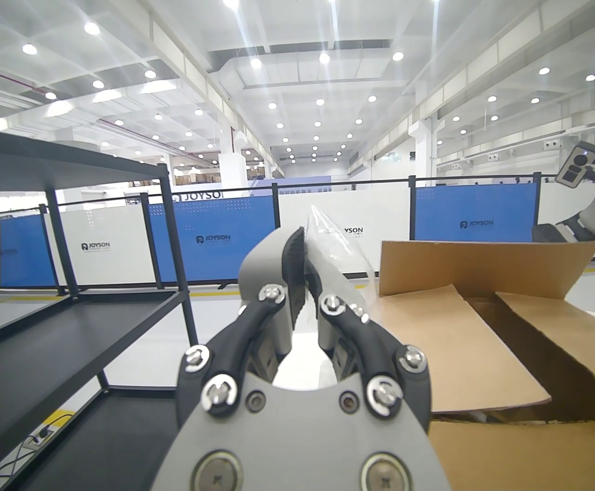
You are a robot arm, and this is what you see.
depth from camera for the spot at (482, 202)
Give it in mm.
2336 mm

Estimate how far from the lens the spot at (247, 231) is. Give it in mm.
2448 mm

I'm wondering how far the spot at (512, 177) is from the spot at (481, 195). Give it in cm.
41.1 cm

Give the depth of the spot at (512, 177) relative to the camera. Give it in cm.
228.5 cm

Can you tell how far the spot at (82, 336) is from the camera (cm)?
42.3 cm

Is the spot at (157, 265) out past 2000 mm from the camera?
yes

